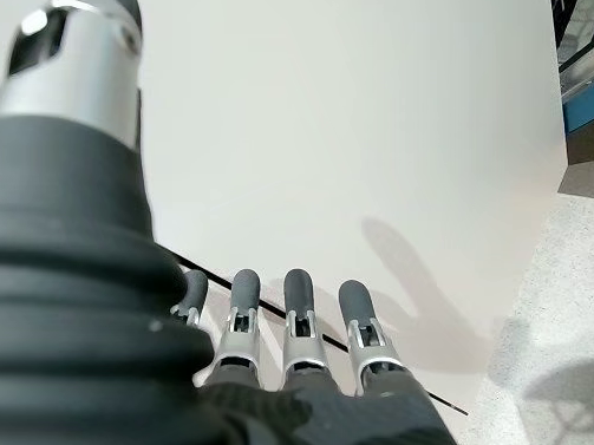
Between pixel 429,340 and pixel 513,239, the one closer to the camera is pixel 429,340.
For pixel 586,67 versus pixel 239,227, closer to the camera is pixel 239,227.
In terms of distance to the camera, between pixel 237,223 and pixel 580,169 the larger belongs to pixel 580,169.
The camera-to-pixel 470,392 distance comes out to 20 inches.
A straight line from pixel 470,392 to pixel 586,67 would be 16 inches long.
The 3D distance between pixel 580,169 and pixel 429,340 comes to 17 inches.
